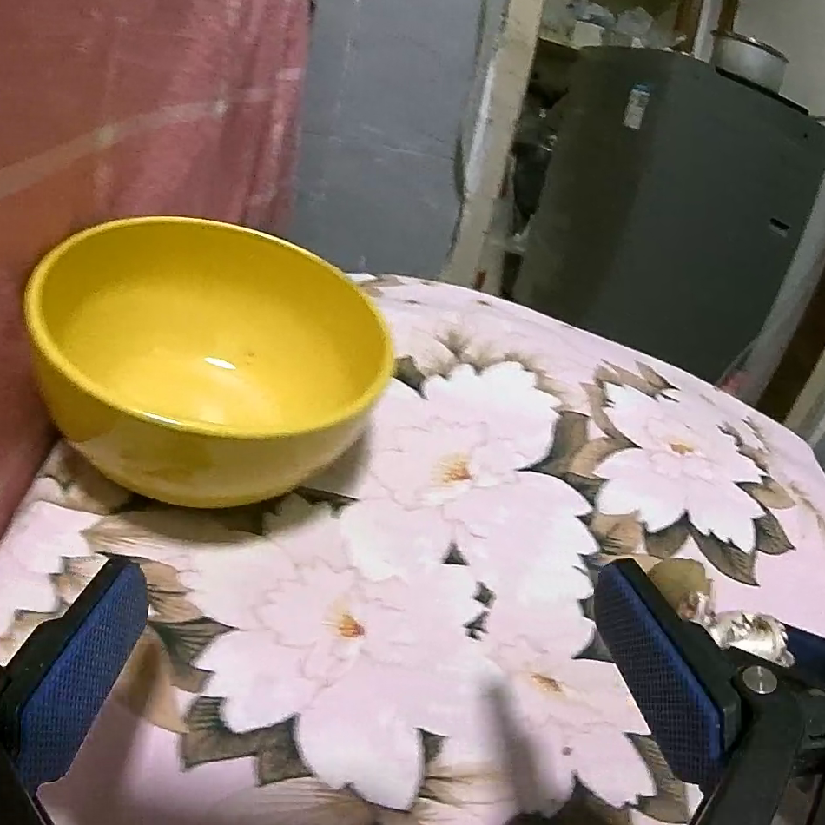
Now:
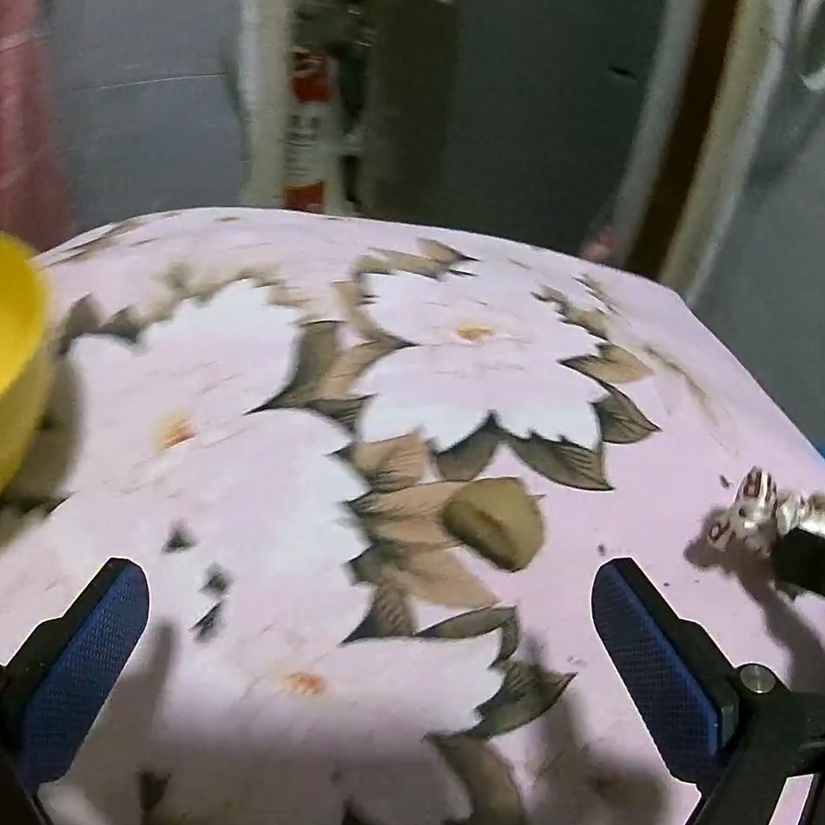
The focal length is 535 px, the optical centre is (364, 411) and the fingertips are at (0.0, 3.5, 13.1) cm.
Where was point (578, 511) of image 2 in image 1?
[733, 597]
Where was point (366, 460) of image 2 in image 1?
[599, 527]
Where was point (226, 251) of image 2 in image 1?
[493, 333]
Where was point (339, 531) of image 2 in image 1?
[578, 575]
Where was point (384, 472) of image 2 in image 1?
[610, 539]
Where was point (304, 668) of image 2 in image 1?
[545, 671]
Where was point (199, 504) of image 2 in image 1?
[471, 532]
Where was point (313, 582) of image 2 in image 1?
[555, 609]
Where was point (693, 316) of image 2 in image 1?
[820, 468]
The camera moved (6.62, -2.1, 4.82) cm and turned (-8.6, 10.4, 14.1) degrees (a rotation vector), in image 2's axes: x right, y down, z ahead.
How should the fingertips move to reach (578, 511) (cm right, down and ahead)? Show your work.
Match in image 1: (733, 597)
Lens distortion: too large to triangulate
Depth by eye ≈ 17.4 cm
Right of the camera ≈ 7.5 cm
Down from the camera ≈ 3.5 cm
From the fingertips = (right, down, depth) - fingertips = (7.5, 3.5, 17.4) - (0.0, 3.5, 13.1) = (7.5, 0.0, 4.3) cm
Is that point where the fingertips would close? no
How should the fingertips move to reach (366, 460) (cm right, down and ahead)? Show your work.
Match in image 1: (599, 527)
Lens distortion: too large to triangulate
Depth by eye ≈ 18.2 cm
Right of the camera = (x - centre x) × depth / focal length = (366 - 364) × 18.2 / 535 = 0.1 cm
Down from the camera = (y - centre y) × depth / focal length = (460 - 411) × 18.2 / 535 = 1.7 cm
From the fingertips = (right, down, depth) - fingertips = (0.1, 1.7, 18.2) - (0.0, 3.5, 13.1) = (0.1, -1.8, 5.1) cm
Is that point where the fingertips would close? no
